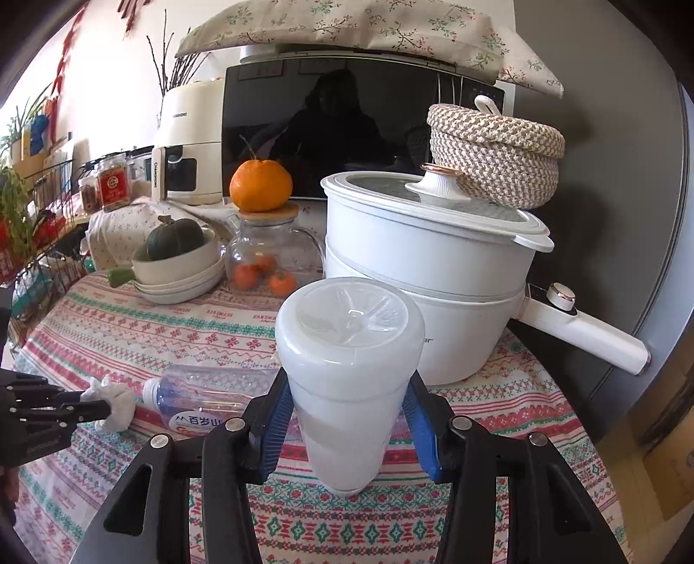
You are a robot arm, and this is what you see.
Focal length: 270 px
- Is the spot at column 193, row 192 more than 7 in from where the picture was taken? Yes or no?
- Yes
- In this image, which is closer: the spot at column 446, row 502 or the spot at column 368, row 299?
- Should be the spot at column 368, row 299.
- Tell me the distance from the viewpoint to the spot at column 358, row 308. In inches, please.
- 3.7 in.
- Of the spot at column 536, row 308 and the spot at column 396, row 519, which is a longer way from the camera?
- The farther one is the spot at column 536, row 308.
